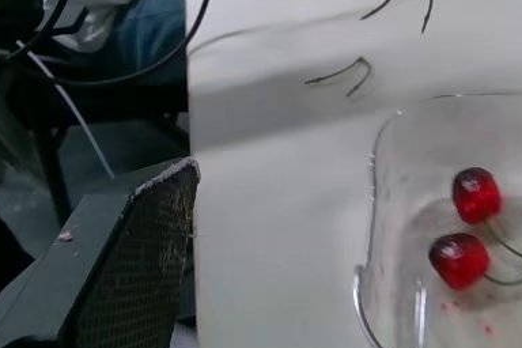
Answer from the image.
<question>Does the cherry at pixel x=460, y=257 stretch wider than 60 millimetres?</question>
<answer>no</answer>
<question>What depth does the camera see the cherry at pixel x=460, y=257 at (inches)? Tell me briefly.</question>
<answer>In this image, the depth of the cherry at pixel x=460, y=257 is roughly 11 inches.</answer>
